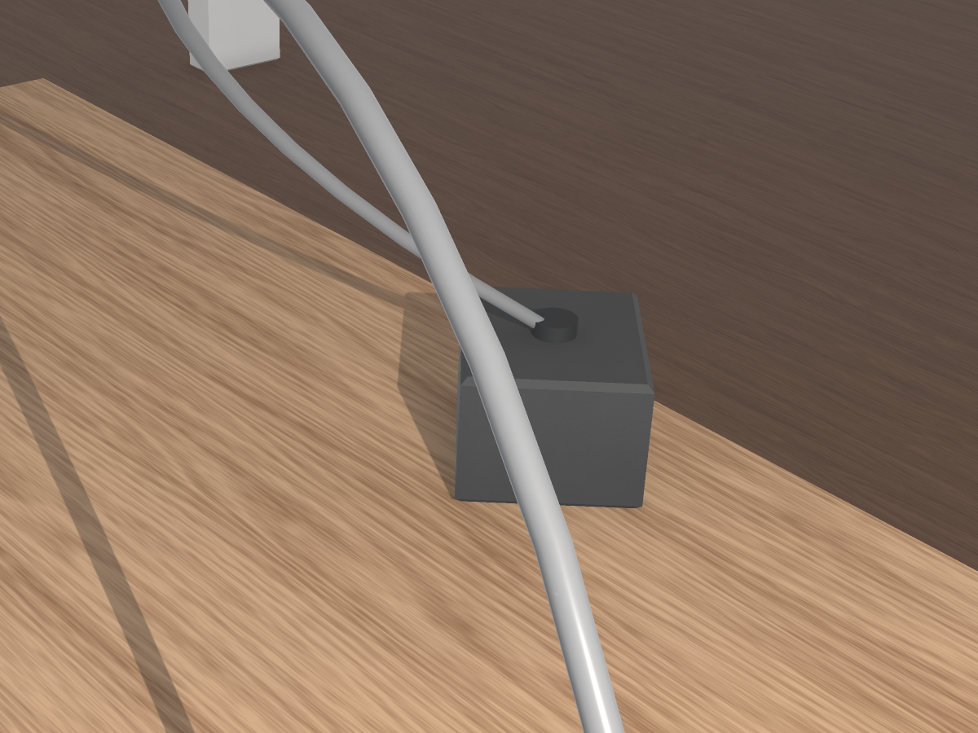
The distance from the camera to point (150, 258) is 66.3 centimeters.
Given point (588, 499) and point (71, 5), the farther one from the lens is point (71, 5).
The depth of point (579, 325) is 53.8 centimeters.
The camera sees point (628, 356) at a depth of 52.1 centimeters.
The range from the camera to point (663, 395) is 213.7 centimeters.
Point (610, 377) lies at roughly 50.9 centimeters from the camera.
